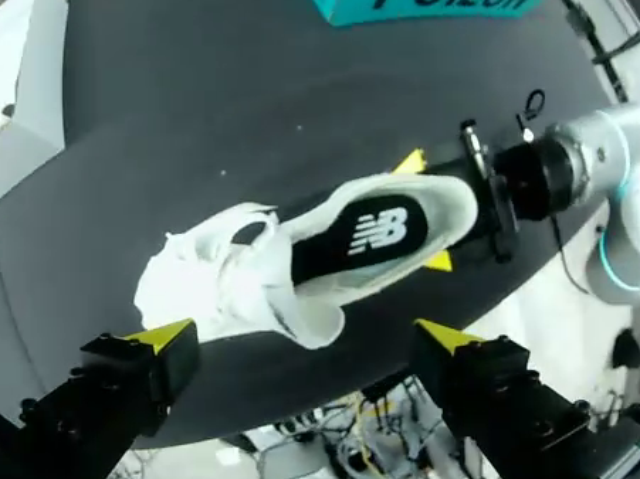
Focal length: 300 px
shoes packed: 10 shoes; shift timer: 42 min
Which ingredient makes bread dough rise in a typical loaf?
Yeast
What's the range from the camera to the surface at (x=324, y=170)? Tell me briefly.
The surface at (x=324, y=170) sits about 0.30 metres away.
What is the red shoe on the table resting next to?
The shoe is white, not red; a robot arm's gripper is next to it.
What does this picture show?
A white shoe lies on a dark table, with the camera's own gripper jaws at the bottom and another robot arm reaching in from the right.
Find the difference in distance from the camera, the surface at (x=470, y=323) versus the insole at pixel (x=371, y=235). Tell me briefly.
Estimated 0.06 metres.
What's the depth to the surface at (x=270, y=387)? Tell me briefly.
Approximately 0.29 metres.
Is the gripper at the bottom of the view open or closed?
Open
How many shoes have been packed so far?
10 shoes
Range to the surface at (x=219, y=61)? Tell me briefly.
It's about 0.28 metres away.
